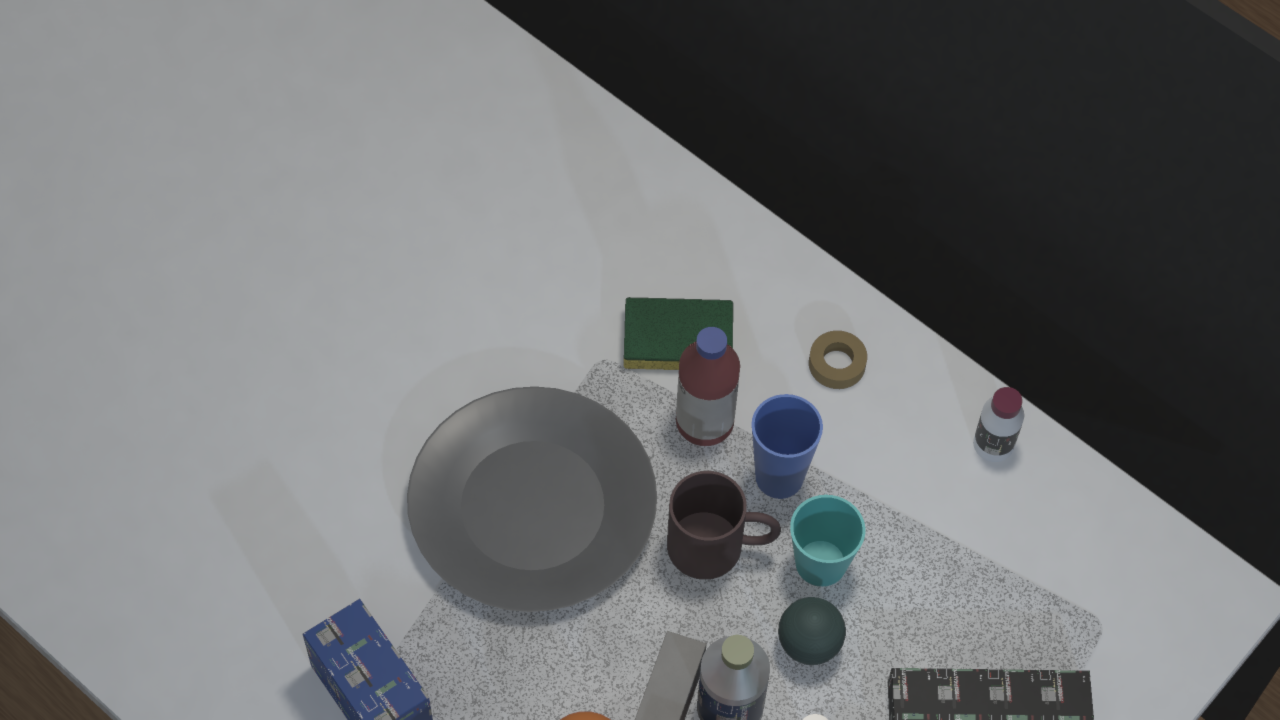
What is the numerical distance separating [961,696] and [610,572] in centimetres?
36.8

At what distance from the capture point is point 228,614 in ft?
7.88

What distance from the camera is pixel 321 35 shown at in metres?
2.75

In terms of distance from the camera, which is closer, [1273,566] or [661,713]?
[661,713]

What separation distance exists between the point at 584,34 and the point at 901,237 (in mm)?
504

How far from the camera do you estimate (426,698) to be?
7.457ft

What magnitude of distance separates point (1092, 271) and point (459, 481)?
71.7 cm

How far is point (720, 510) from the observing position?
2.45 metres

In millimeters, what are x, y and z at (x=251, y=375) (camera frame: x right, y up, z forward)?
(-409, -16, 2535)

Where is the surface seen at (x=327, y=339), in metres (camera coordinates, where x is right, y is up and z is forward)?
(-0.332, 0.022, 2.558)

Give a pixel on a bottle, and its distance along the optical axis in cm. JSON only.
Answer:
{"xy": [707, 389], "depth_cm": 239.7}

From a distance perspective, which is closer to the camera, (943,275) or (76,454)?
(76,454)

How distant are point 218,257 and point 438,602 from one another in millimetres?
478

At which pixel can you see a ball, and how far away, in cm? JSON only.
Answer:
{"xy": [812, 631], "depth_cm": 233.3}

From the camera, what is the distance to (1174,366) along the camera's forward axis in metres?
2.60

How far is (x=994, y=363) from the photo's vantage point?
9.417 feet

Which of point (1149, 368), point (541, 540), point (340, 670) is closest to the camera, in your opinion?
point (340, 670)

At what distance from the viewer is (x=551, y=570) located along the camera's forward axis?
242.4 cm

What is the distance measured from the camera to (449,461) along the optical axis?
247.4cm
